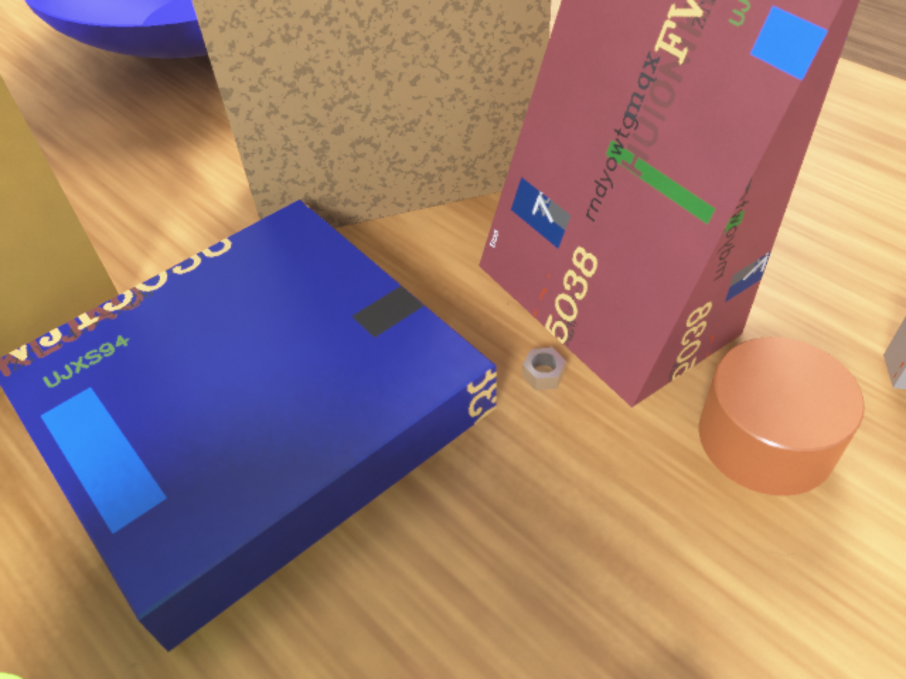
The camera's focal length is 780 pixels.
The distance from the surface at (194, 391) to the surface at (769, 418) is 17.1 cm.
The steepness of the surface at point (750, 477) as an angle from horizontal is 90°.
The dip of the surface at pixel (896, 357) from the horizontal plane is 90°.
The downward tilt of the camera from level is 49°.
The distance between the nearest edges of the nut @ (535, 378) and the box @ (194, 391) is 1.5 cm.
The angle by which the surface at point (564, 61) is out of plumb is 20°.
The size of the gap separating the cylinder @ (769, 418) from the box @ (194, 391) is 6.5 cm.
